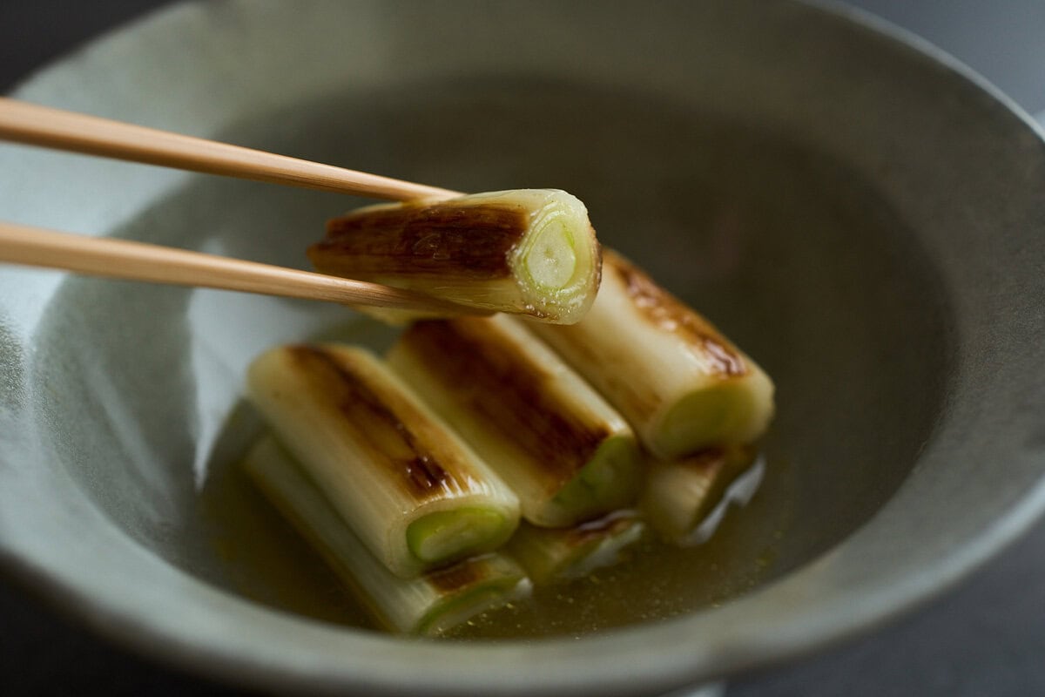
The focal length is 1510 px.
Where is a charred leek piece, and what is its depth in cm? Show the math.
Location: (474, 250)
Edge pixels: (313, 246), (599, 260)
Size in the image = √((599 − 313)² + (260 − 246)²) = 286 px
Real size ≈ 3.8 cm
Depth = focal length × real size ÷ size in the image = 1510 × 3.8 ÷ 286 = 20.1 cm
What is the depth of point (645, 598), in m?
0.217
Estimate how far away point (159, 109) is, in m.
0.251
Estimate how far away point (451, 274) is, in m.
0.202
